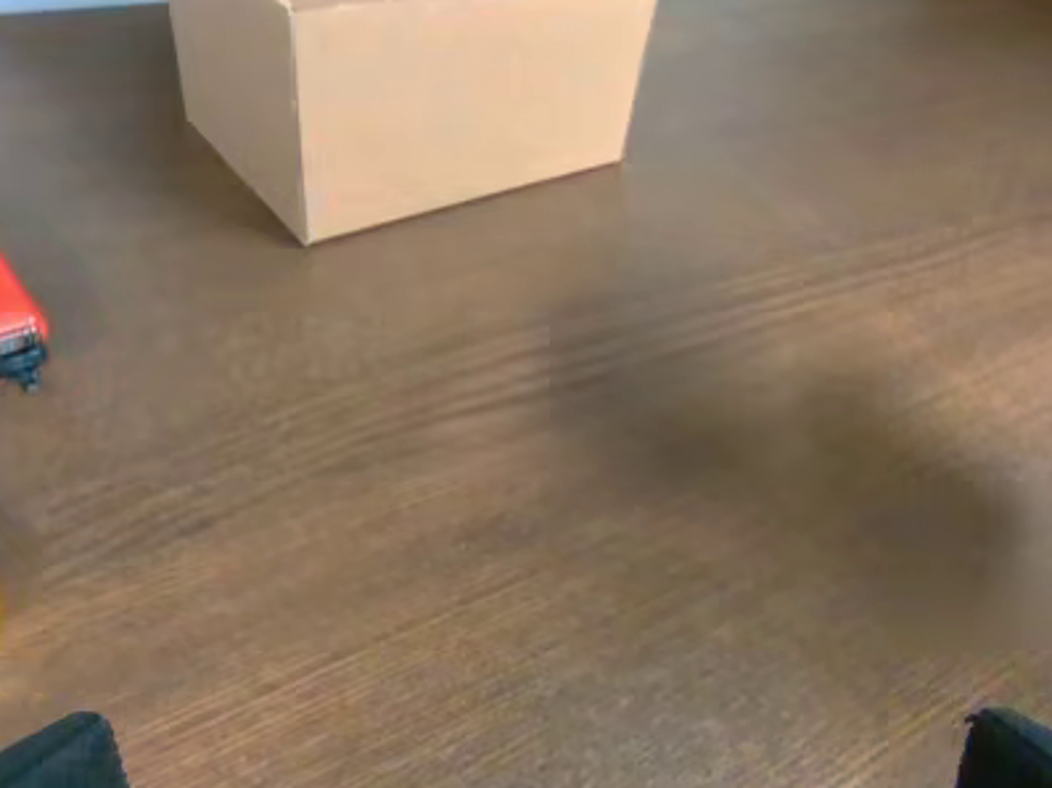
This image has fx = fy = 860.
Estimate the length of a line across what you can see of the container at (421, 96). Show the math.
Physical size ≈ 22.7 cm
Edge pixels: (186, 109), (633, 109)
Size in pixels = 633 - 186 = 447 px
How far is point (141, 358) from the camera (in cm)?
31.9
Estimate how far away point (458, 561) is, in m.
0.28
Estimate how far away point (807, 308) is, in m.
0.41
